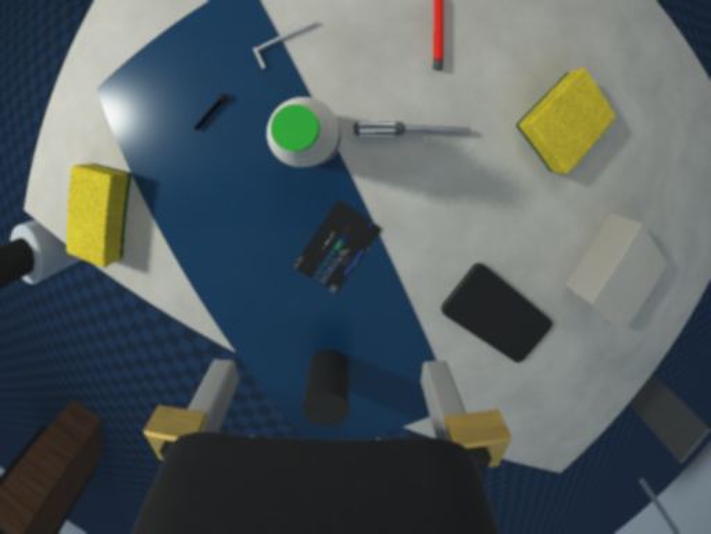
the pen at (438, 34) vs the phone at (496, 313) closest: the pen
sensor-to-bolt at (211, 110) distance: 29 cm
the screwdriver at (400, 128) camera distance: 29 cm
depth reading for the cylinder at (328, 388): 31 cm
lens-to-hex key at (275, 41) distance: 27 cm
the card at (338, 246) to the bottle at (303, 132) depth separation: 15 cm
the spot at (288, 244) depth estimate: 34 cm
